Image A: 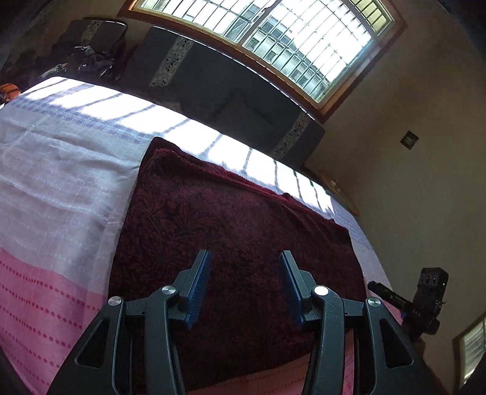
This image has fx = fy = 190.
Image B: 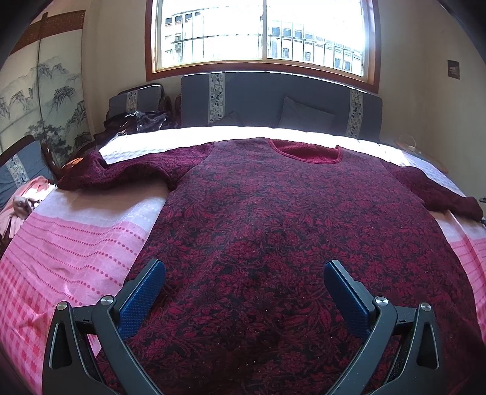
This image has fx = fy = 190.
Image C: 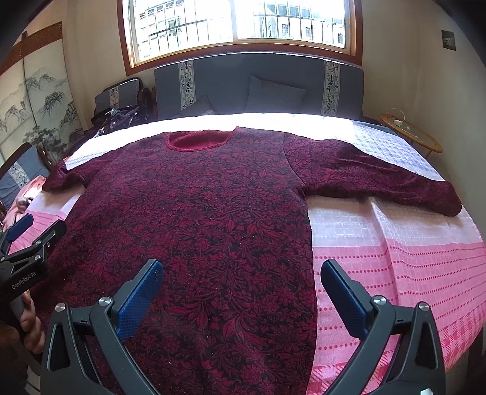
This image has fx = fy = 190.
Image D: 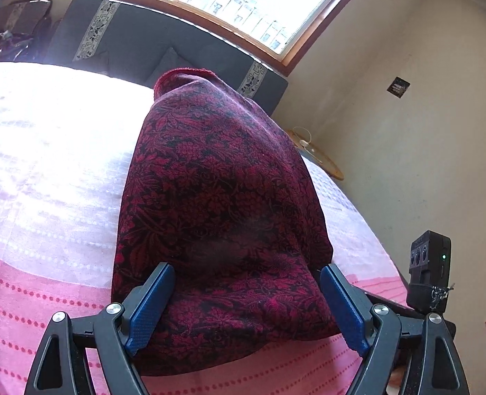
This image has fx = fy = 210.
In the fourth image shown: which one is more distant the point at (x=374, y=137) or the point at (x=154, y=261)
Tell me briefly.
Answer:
It would be the point at (x=374, y=137).
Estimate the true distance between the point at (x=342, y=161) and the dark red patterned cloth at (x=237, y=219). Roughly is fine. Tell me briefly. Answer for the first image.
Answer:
I get 198 cm.
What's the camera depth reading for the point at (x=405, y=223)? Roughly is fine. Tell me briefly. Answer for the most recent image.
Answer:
Maybe 116 cm.
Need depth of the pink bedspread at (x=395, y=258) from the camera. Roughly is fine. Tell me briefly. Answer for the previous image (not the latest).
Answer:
Close to 16 cm.
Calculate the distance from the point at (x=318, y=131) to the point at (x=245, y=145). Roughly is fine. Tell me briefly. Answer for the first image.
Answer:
My estimate is 109 cm.
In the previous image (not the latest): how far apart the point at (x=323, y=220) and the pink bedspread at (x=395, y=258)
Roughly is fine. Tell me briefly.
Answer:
approx 11 cm
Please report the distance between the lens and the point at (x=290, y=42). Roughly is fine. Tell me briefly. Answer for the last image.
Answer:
The camera is 133 cm from the point at (x=290, y=42).
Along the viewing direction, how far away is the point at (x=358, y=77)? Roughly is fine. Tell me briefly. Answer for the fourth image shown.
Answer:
The camera is 153 cm from the point at (x=358, y=77).
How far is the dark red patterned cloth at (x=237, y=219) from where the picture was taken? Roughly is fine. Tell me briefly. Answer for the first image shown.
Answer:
Approximately 20 cm.
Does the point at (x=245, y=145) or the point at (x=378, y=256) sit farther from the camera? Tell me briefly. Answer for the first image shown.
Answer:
The point at (x=378, y=256), it's more distant.
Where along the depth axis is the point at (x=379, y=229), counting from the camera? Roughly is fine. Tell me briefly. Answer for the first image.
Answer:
Approximately 141 cm.
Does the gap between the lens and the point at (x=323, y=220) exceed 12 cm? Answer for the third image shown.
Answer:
yes
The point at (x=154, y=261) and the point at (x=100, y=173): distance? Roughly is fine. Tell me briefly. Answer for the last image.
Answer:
roughly 13 cm
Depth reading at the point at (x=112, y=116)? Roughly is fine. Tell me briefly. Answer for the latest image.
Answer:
Roughly 26 cm from the viewpoint.
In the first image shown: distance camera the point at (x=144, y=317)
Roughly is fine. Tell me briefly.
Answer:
It's roughly 6 cm from the lens.
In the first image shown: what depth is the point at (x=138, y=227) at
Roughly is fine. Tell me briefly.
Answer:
13 cm from the camera.
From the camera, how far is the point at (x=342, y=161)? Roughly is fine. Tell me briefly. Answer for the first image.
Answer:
Its depth is about 180 cm.
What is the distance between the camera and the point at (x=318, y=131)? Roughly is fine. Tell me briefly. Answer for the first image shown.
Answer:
It's about 134 cm away.
